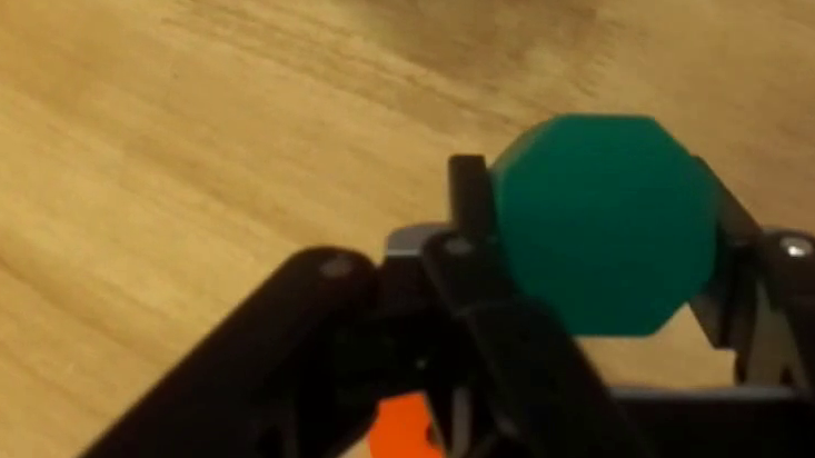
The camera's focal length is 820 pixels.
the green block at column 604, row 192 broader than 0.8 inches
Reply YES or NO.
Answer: YES
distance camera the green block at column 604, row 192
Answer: 5.5 inches
